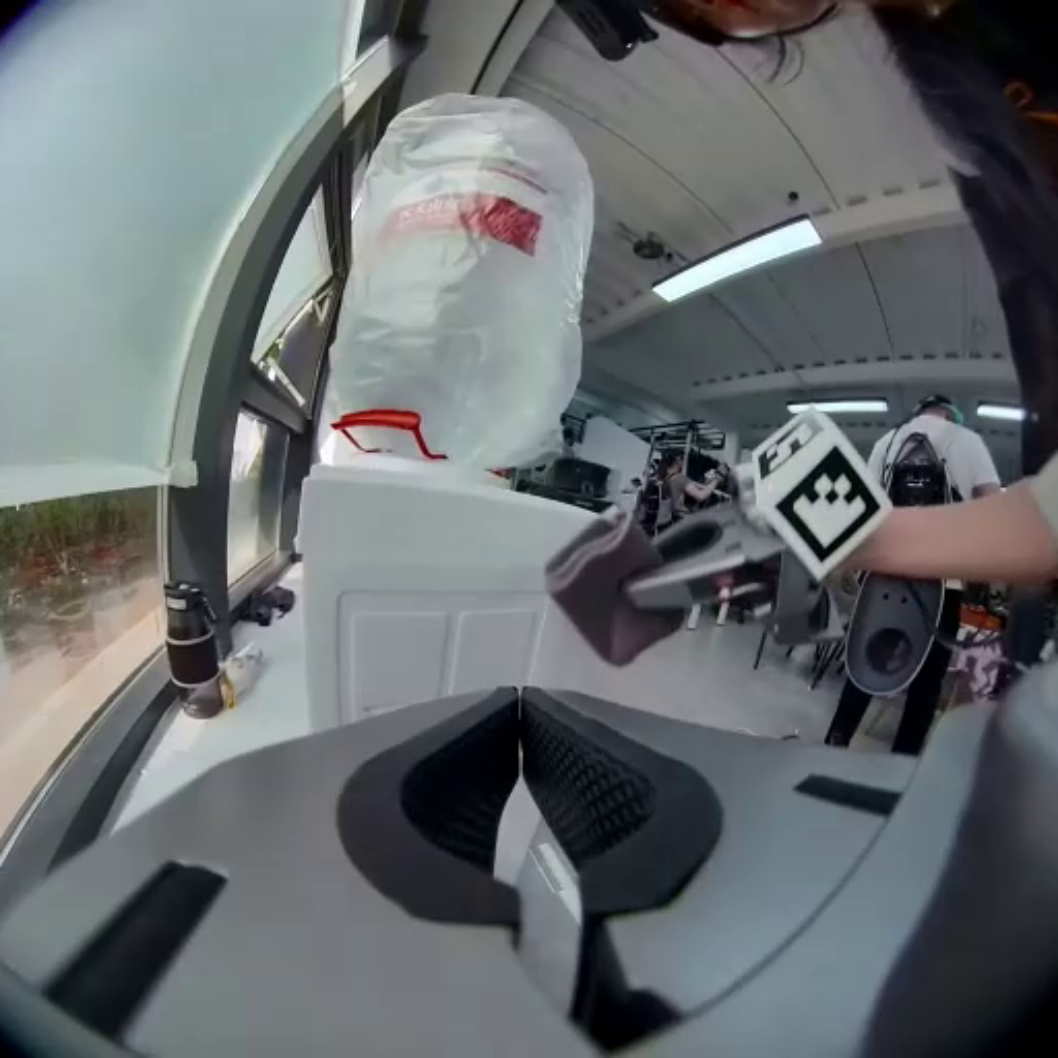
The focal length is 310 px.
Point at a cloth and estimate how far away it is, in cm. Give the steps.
Pixel: (598, 592)
Edge pixels: (572, 623), (660, 557)
Size in pixels = sqrt((660 - 572)^2 + (623 - 557)^2) = 110 px
True size ≈ 8.0 cm
Distance = focal length * true size / size in pixels = 310 * 8.0 / 110 = 22.5 cm
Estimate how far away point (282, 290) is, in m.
0.95
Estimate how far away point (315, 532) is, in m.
0.18
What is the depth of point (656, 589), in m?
0.20
